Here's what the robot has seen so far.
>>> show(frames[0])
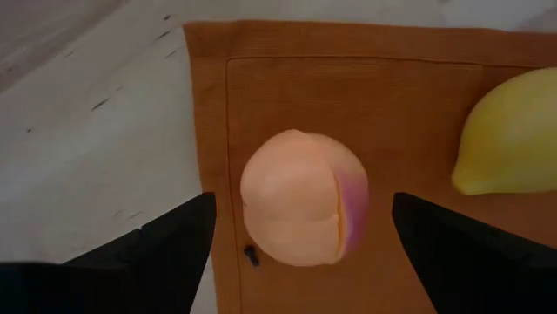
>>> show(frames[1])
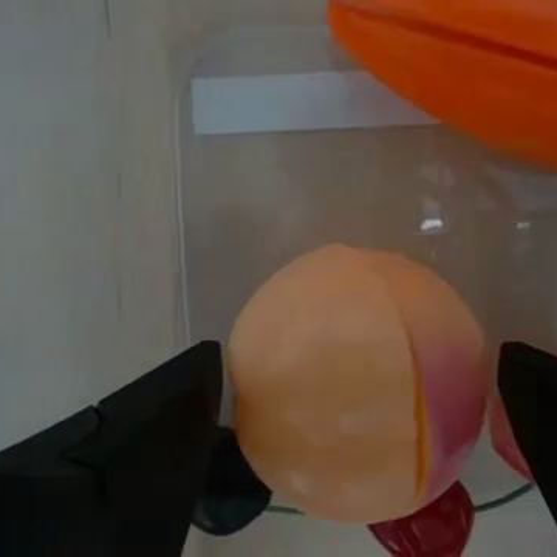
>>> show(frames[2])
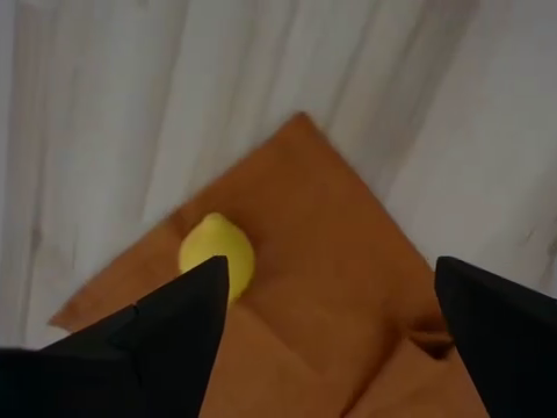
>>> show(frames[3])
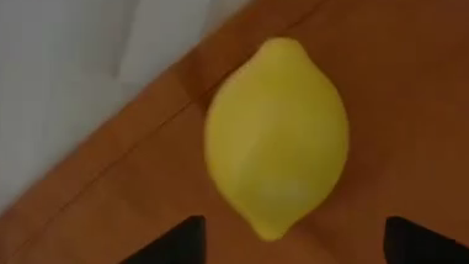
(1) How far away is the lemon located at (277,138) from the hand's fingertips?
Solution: 2.8 cm.
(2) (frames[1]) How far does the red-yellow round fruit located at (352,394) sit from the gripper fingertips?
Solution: 1.7 cm.
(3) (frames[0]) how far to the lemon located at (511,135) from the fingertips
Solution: 7.7 cm.
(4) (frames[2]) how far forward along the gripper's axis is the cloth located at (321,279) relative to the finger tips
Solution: 11.9 cm.
